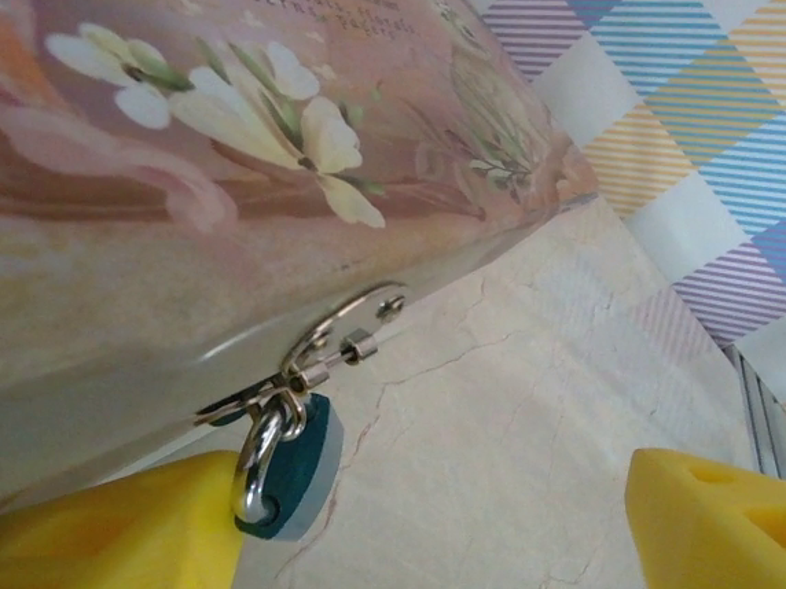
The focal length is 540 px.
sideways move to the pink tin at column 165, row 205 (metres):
left by 0.030
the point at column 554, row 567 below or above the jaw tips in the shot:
below
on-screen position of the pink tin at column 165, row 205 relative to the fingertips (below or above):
above
